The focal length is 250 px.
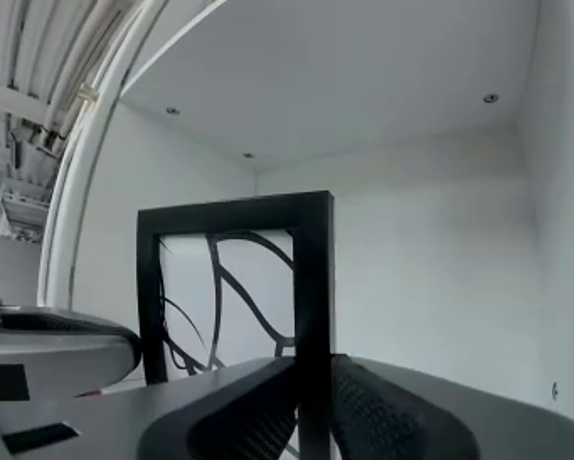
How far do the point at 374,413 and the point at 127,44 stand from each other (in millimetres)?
405

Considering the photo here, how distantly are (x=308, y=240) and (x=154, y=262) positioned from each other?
0.290ft

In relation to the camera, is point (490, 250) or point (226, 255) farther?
point (490, 250)

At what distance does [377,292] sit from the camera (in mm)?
279

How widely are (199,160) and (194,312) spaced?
26.2cm

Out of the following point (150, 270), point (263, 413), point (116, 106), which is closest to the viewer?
point (263, 413)

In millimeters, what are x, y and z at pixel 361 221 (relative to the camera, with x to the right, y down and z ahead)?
(91, -10, 306)

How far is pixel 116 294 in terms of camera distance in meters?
0.243

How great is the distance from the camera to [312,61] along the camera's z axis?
0.617ft

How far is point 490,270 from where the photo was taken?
211 millimetres

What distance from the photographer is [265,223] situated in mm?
113

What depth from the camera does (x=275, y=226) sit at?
0.368 feet

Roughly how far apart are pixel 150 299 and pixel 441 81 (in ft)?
0.904

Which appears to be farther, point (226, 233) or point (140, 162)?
point (140, 162)

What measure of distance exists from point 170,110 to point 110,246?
162 mm

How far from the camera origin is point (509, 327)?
19.1cm

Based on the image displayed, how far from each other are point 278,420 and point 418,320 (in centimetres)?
21.3

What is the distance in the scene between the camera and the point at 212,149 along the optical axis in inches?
13.93

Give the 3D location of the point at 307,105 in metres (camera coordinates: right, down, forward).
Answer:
(0.019, -0.128, 0.245)

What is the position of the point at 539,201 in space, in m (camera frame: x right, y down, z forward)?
(0.239, -0.028, 0.175)

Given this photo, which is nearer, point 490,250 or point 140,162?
point 490,250

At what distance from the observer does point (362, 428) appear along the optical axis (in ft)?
0.255

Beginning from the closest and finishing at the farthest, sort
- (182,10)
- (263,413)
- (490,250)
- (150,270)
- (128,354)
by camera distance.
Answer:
(263,413)
(128,354)
(150,270)
(490,250)
(182,10)
